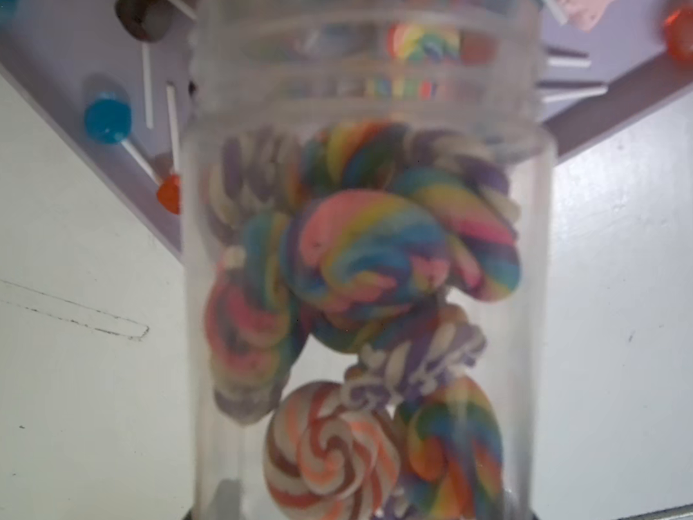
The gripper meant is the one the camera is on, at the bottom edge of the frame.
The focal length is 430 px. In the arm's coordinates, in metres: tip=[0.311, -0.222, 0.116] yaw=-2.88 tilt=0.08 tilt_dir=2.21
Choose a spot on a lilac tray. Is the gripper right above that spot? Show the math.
Lilac tray: at (64, 53)
Spot straight below the gripper: (354, 250)
Offset right in the image ≈ -0.095 m
Offset up in the image ≈ 0.075 m
Image right, in the arm's axes = (cos(yaw), sin(yaw)) = (cos(-2.88), sin(-2.88)) = (-0.966, -0.259)
Image up, in the arm's axes = (-sin(yaw), cos(yaw)) = (0.259, -0.966)
Move = offset right × image right + offset up × image up = -0.095 × (-0.966, -0.259) + 0.075 × (0.259, -0.966) = (0.111, -0.048) m
Target = tip + move = (0.311, -0.222) + (0.111, -0.048) = (0.422, -0.270) m
Length of the move = √(0.111² + (-0.048)²) = 0.121 m
Lined up (within 0.02 m)? 0.121 ≥ 0.02, so no
